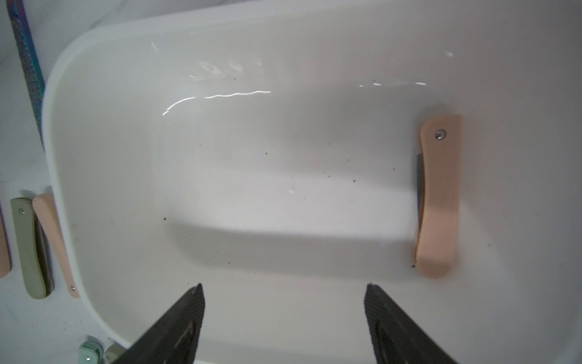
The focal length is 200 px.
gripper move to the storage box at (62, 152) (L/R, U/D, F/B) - Left by 122 millimetres / up by 52 millimetres / forward by 43 millimetres.
